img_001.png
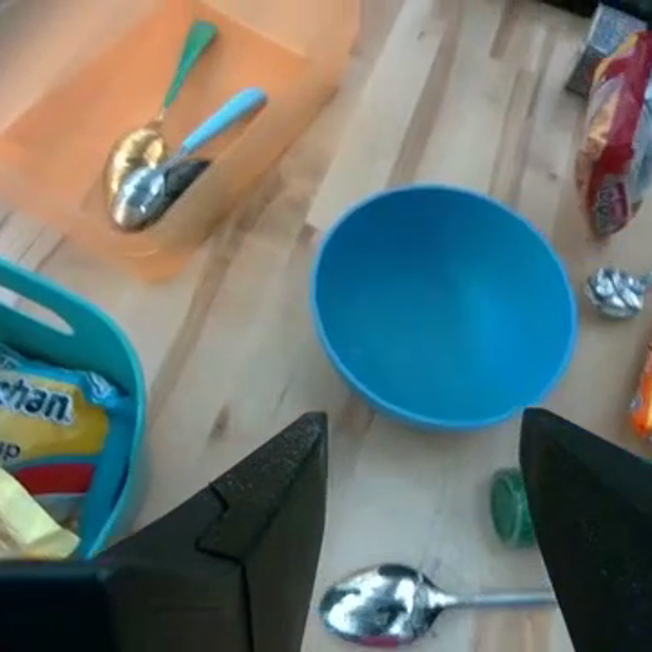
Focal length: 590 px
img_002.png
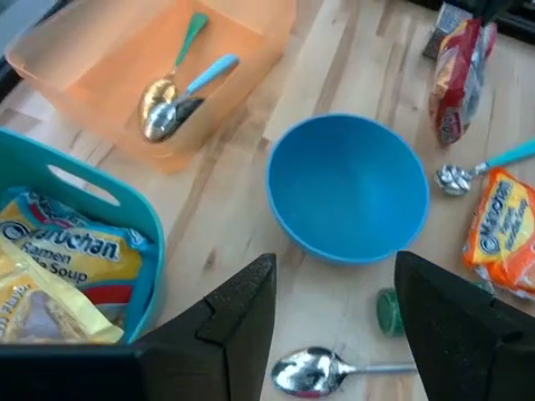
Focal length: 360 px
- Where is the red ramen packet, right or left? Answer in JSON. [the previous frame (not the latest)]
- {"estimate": "right"}
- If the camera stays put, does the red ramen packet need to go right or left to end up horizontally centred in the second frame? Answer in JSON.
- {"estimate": "left"}
